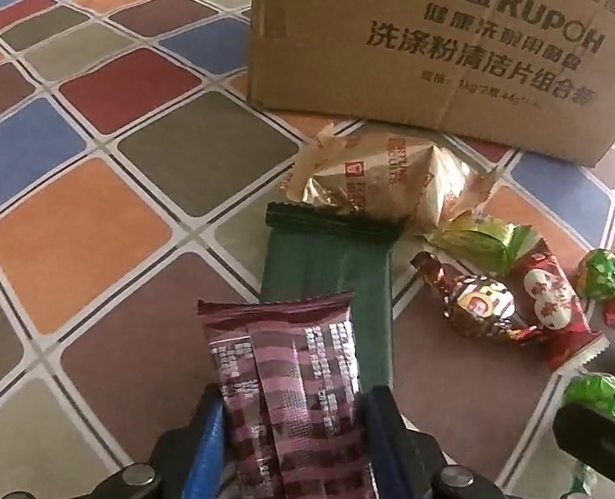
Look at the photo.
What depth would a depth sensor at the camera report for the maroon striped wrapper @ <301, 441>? around 0.105 m
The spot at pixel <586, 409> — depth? around 0.111 m
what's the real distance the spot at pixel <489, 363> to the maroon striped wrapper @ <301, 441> around 0.086 m
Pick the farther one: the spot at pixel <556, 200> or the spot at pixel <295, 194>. the spot at pixel <556, 200>
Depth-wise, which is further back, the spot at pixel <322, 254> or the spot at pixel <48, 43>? the spot at pixel <48, 43>
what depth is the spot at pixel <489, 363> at around 0.151 m
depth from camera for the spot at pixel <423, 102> around 0.208 m
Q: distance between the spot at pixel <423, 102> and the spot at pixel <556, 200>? around 0.097 m
